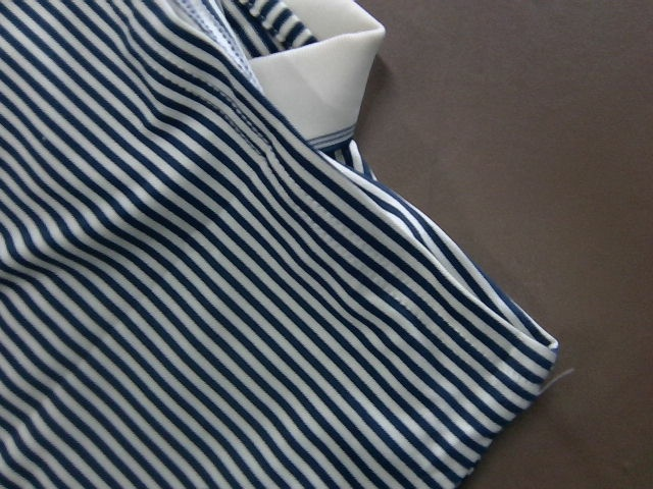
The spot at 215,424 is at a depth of 171mm.
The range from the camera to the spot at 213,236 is 176mm.
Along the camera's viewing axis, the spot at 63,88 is 178mm out.
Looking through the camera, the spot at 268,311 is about 175mm away.
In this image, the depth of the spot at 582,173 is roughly 179mm.
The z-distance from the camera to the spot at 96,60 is 180mm.
